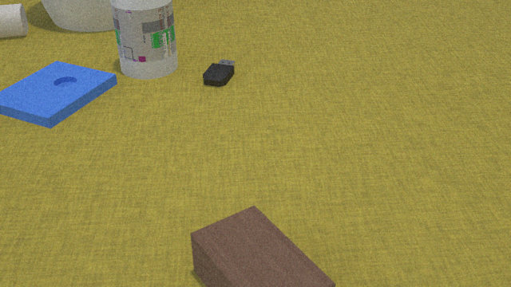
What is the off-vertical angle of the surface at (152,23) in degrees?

roughly 0°

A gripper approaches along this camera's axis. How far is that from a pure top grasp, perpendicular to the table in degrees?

roughly 57°

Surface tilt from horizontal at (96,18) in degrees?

roughly 73°

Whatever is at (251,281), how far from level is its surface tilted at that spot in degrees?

roughly 0°

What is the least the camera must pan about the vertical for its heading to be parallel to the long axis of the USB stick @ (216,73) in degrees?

roughly 17°

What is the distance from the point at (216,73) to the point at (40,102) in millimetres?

roughly 129 millimeters

